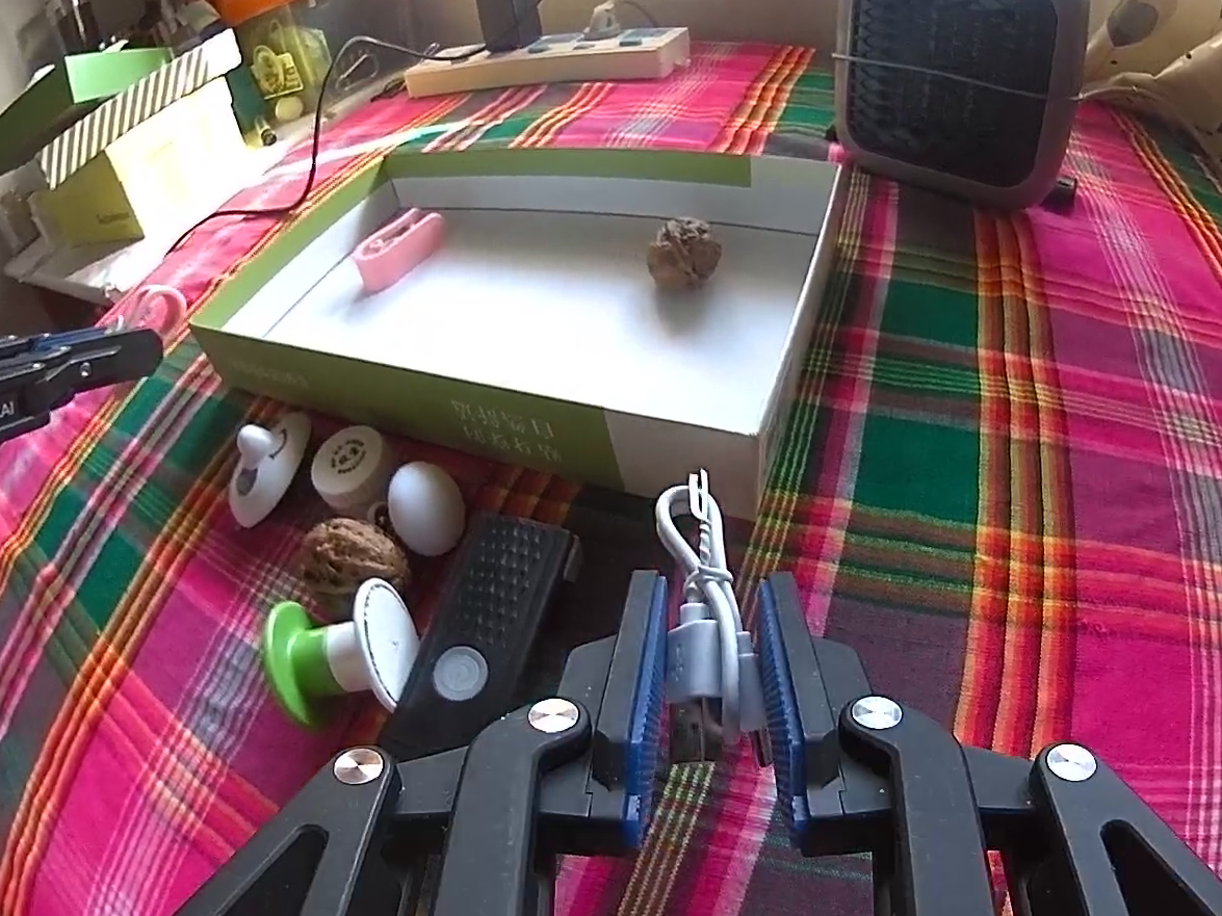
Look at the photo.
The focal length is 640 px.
To place the walnut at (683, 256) at the pink clip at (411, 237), the robot would have to move it horizontally to the left in the image.
To reach the white egg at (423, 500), the walnut would have to move horizontally in the image, toward the left.
For the white egg versus the walnut in the camera frame, the vertical direction is down.
toward the pink clip, the camera-relative depth direction for the white egg: farther
Vertical direction in the photo, the pink clip to the white egg: down.
